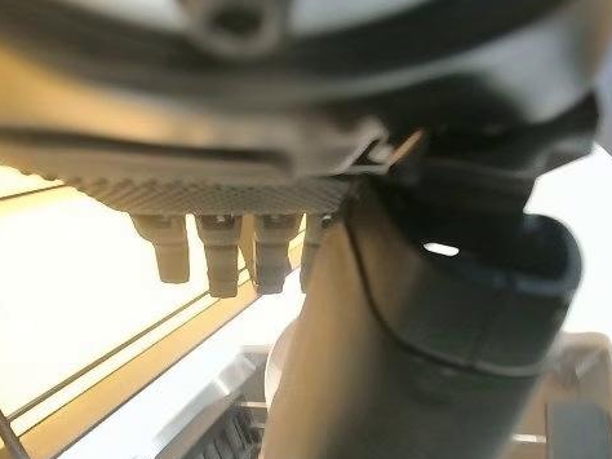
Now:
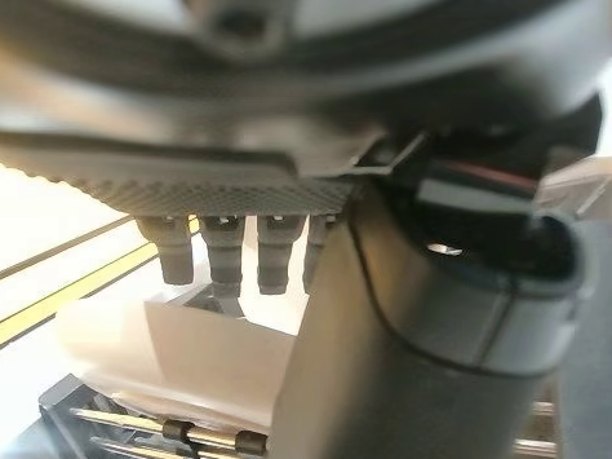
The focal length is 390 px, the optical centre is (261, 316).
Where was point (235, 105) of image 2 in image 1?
on the gripper
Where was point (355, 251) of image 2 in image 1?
on the gripper
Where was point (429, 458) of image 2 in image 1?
on the gripper
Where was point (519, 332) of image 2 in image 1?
on the gripper
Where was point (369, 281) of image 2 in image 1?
on the gripper
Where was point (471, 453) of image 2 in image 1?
on the gripper
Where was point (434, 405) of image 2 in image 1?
on the gripper
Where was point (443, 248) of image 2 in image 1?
on the gripper
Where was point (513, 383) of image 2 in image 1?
on the gripper
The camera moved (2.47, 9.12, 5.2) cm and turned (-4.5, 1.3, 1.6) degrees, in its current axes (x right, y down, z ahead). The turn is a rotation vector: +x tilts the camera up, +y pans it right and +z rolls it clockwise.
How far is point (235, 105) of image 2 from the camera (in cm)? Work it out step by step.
In image 1: it moves with the camera, so can't triangulate
Depth ≈ 5.1 cm
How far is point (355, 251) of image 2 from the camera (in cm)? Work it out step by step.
In image 1: it moves with the camera, so can't triangulate
Depth ≈ 6.2 cm
